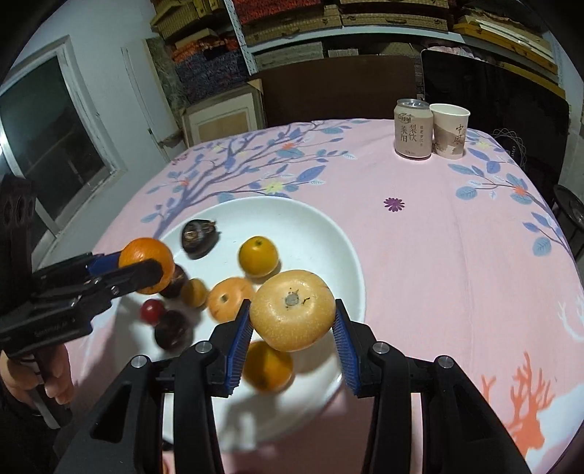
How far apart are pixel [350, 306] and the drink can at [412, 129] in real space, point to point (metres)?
0.286 m

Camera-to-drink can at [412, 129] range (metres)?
0.269 m

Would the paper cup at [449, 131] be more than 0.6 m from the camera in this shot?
No

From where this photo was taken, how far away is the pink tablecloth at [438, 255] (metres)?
0.189 m

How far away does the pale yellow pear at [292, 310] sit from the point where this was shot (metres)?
0.101 m

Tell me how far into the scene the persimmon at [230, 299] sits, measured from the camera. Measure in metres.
0.169 m

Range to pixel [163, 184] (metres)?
0.466 m

